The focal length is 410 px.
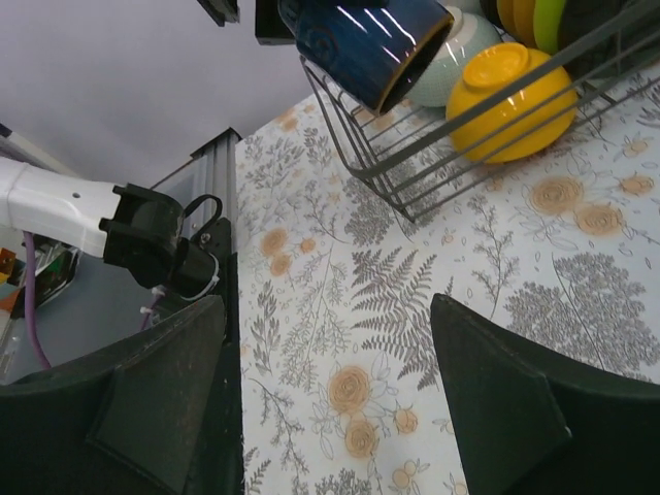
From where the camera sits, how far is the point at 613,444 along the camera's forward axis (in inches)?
2.15

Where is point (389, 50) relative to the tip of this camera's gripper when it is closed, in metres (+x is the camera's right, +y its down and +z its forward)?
(0.029, -0.115, 0.043)

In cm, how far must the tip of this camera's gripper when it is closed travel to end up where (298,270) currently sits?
29.7

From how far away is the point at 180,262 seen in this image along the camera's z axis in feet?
1.496

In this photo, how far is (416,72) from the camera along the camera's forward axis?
8.67 inches

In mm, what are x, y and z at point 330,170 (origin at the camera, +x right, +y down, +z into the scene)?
(0, -102, 507)

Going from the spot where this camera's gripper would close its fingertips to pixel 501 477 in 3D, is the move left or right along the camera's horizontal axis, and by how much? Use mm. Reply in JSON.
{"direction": "right", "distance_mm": 39}

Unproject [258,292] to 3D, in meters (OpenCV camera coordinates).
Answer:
(-0.082, 0.046, 0.460)

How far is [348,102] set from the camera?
56.7 centimetres

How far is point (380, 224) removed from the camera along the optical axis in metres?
0.419

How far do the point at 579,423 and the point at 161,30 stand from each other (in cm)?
66.7

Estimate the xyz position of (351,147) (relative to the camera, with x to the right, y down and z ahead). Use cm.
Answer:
(2.6, -13.1, 50.9)

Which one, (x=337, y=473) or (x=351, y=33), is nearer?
(x=351, y=33)

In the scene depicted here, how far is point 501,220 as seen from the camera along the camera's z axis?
1.144 feet

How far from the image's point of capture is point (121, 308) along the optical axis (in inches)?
23.55

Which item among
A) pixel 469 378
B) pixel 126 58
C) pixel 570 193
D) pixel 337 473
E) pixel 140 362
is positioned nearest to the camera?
pixel 140 362

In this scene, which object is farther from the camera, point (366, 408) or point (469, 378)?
point (366, 408)

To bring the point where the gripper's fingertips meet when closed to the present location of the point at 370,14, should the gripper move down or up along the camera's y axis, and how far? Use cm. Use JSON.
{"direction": "up", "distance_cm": 13.1}

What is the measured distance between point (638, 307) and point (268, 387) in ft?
0.992

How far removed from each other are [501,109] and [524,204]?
0.083m

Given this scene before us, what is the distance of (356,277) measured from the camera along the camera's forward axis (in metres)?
0.399

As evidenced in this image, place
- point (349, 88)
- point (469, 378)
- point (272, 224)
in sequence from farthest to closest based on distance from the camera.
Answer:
1. point (272, 224)
2. point (349, 88)
3. point (469, 378)

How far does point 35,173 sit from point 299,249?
0.267 metres

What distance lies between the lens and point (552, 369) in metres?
0.078

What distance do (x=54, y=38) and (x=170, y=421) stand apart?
2.145 feet

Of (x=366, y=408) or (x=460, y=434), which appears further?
(x=366, y=408)

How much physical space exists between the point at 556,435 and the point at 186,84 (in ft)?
2.245
